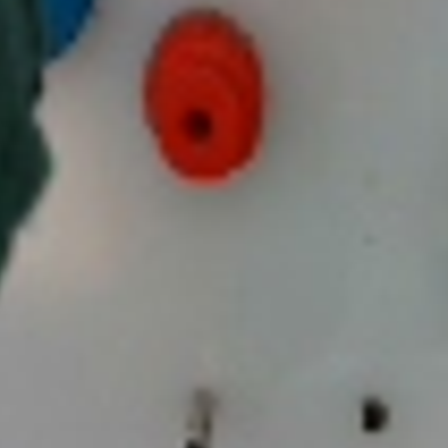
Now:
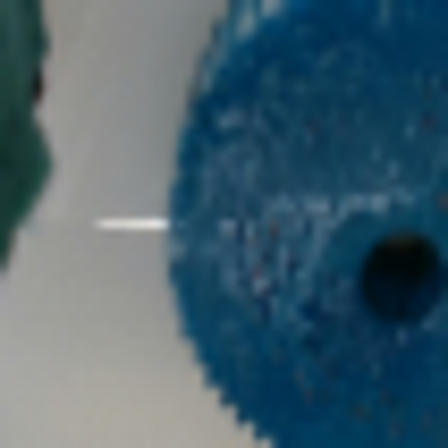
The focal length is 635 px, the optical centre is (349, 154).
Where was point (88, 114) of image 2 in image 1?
[326, 100]
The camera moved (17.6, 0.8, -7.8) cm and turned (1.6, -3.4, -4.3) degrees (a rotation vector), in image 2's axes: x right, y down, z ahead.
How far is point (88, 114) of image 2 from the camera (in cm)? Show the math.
Same point in image 1: (326, 100)
Lens distortion: too large to triangulate
Depth ~ 38.6 cm
